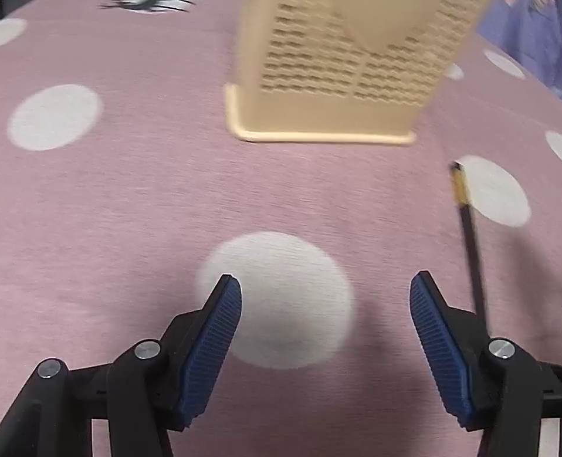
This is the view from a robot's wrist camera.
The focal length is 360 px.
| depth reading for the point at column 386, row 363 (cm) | 14.8 |
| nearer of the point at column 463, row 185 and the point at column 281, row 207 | point at column 281, row 207 |
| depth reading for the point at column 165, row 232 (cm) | 16.8 |
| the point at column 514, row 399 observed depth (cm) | 5.6 |
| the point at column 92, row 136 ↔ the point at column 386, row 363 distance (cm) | 20.2 |
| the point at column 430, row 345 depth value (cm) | 9.2 |
